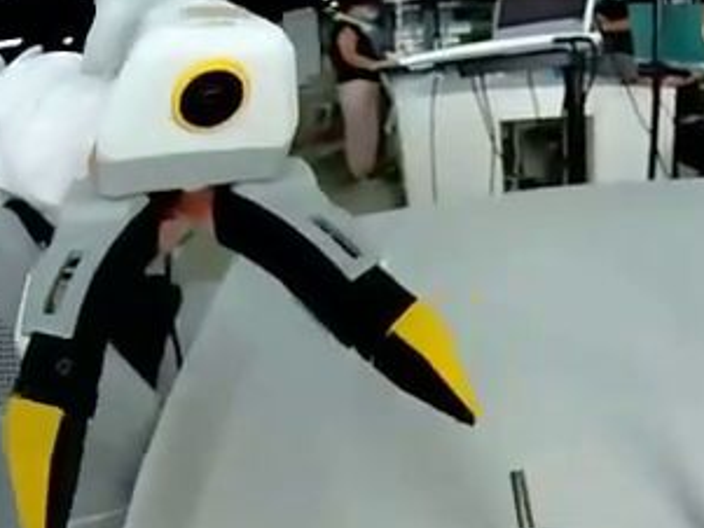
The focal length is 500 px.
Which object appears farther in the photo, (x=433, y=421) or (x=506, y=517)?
(x=433, y=421)

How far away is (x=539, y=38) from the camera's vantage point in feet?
1.76

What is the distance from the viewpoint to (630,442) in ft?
0.58

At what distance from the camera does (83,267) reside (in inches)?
5.99

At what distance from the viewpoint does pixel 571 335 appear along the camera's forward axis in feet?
0.85

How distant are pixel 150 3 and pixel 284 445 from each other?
198 mm

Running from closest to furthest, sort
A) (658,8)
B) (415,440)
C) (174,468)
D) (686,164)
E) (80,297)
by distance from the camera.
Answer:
(80,297)
(415,440)
(174,468)
(658,8)
(686,164)

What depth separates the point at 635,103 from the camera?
158.3cm

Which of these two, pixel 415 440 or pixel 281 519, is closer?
pixel 281 519

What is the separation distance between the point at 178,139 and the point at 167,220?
0.191ft

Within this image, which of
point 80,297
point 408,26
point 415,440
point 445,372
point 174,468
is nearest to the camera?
point 80,297

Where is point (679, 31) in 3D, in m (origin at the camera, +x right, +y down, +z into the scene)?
(1.049, -0.890, 1.348)

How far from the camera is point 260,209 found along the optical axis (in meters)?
0.20

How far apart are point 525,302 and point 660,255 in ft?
0.42

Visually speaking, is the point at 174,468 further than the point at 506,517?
Yes

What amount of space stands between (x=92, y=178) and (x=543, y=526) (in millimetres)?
208

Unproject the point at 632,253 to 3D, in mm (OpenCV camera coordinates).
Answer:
(211, -14, 338)

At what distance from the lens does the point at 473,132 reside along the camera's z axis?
162.4cm

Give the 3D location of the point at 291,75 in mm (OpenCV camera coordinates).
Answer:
(-25, -67, 169)

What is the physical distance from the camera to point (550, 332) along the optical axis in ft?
0.87

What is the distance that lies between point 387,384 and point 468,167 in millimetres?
1535

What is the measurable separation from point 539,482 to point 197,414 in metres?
0.19

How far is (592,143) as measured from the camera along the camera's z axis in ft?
6.13
